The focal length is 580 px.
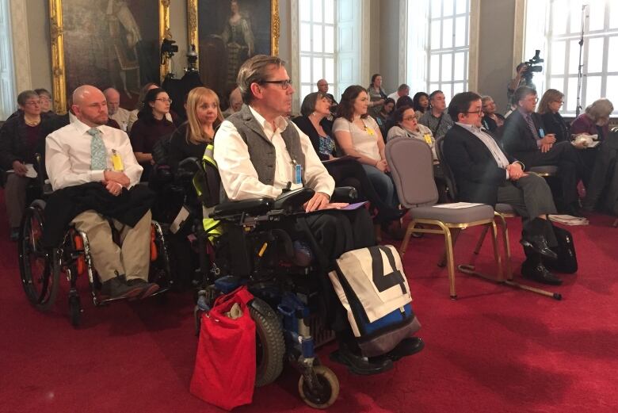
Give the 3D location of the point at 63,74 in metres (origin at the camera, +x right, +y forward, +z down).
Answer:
(-3.14, 7.37, -1.68)

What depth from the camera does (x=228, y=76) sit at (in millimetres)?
9070

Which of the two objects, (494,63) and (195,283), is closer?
(195,283)

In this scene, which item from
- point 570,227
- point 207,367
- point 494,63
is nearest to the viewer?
point 207,367

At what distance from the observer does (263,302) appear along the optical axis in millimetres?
2219

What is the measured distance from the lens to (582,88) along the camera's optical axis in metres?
9.86

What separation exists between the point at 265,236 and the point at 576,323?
1.76 m

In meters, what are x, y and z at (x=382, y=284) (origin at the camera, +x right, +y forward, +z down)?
(0.26, 2.05, 0.28)

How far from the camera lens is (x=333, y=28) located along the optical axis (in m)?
11.5

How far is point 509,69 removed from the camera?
991 cm

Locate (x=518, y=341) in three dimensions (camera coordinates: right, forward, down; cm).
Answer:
(97, 268, 63)

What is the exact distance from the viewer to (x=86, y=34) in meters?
7.54

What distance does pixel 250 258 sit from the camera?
216 centimetres

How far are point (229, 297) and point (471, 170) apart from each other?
2044 mm

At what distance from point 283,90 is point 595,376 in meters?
1.71

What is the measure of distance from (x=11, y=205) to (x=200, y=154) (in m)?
2.54

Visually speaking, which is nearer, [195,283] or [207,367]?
[207,367]

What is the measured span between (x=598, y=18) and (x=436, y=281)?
797 cm

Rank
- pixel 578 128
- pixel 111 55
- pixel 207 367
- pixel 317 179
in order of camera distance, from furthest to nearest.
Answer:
pixel 111 55
pixel 578 128
pixel 317 179
pixel 207 367

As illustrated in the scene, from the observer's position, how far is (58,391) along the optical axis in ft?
7.35

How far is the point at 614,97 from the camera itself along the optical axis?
31.3 ft

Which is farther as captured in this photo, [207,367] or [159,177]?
[159,177]

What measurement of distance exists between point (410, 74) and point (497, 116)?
3.45 meters
